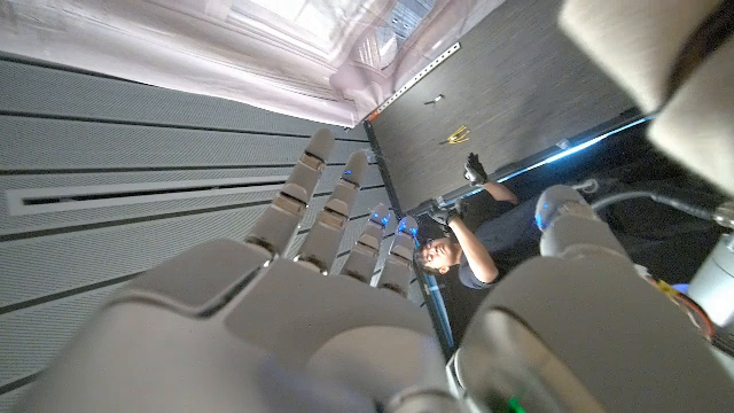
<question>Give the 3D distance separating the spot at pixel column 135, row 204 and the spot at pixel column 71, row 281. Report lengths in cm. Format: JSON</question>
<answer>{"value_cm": 29.1}</answer>
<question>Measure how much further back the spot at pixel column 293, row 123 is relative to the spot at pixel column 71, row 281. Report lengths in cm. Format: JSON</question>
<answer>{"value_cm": 87.3}</answer>
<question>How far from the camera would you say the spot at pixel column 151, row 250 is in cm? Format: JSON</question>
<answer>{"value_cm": 97.9}</answer>
